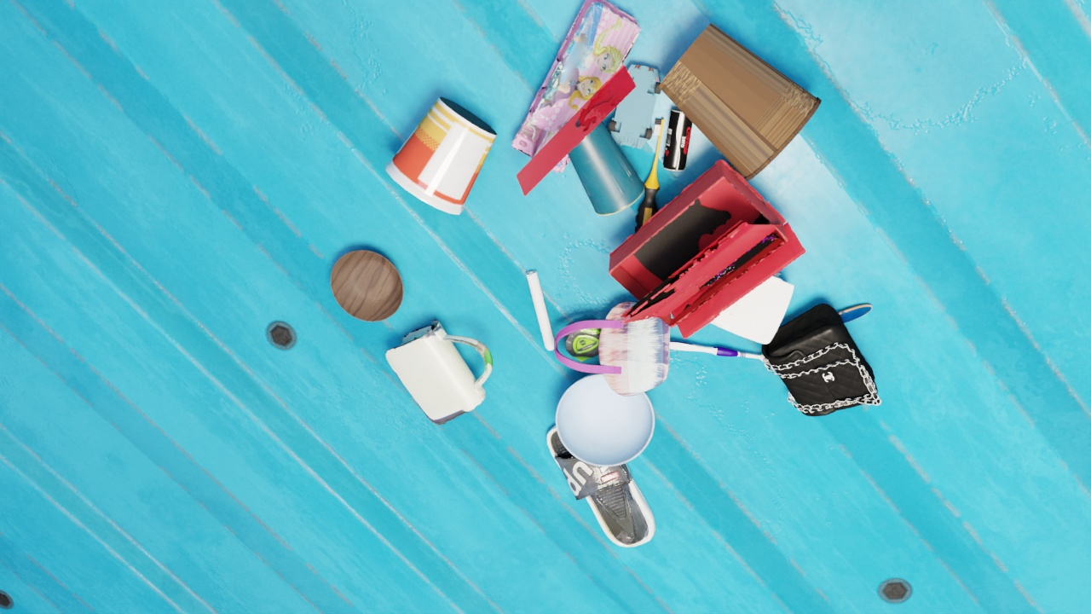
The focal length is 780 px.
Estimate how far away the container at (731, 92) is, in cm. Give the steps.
Opposite edges: (682, 54), (787, 144)
Real span ~ 17.8 cm
Span in the image = sqrt((787 - 682)**2 + (144 - 54)**2) = 138 px
Distance from the camera = focal length * real span / span in the image = 780 * 17.8 / 138 = 100.6 cm
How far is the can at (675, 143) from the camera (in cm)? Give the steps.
Opposite edges: (680, 110), (671, 170)
Real span ~ 8.4 cm
Span in the image = sqrt((680 - 671)**2 + (170 - 110)**2) = 61 px
Distance from the camera = focal length * real span / span in the image = 780 * 8.4 / 61 = 107.4 cm
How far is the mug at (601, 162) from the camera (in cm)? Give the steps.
Opposite edges: (582, 139), (626, 209)
Real span ~ 11.2 cm
Span in the image = sqrt((626 - 582)**2 + (209 - 139)**2) = 83 px
Distance from the camera = focal length * real span / span in the image = 780 * 11.2 / 83 = 105.3 cm
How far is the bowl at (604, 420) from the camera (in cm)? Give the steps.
Opposite edges: (554, 420), (655, 420)
Real span ~ 15.7 cm
Span in the image = 655 - 554 = 101 px
Distance from the camera = focal length * real span / span in the image = 780 * 15.7 / 101 = 121.2 cm
